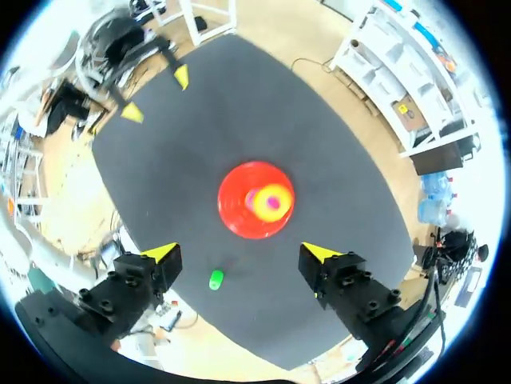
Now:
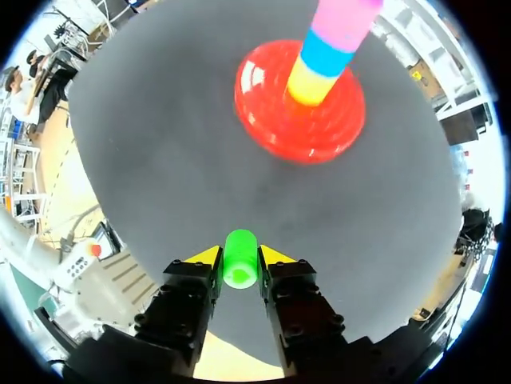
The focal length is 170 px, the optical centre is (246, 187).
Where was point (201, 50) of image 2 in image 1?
[199, 159]
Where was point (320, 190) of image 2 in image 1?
[261, 253]
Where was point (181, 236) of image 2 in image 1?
[192, 268]
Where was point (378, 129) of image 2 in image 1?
[307, 217]
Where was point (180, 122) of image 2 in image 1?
[190, 212]
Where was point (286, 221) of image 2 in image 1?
[243, 265]
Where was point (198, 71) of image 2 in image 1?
[198, 178]
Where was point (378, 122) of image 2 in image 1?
[308, 212]
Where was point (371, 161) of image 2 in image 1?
[297, 237]
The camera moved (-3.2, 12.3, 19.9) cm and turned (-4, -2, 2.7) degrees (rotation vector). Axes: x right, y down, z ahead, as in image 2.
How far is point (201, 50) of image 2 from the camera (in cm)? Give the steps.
Match in image 1: (199, 159)
Lens distortion: too large to triangulate
Estimated depth ≈ 19.3 cm
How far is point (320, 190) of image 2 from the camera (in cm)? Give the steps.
Match in image 1: (261, 253)
Lens distortion: too large to triangulate
Estimated depth ≈ 18.9 cm
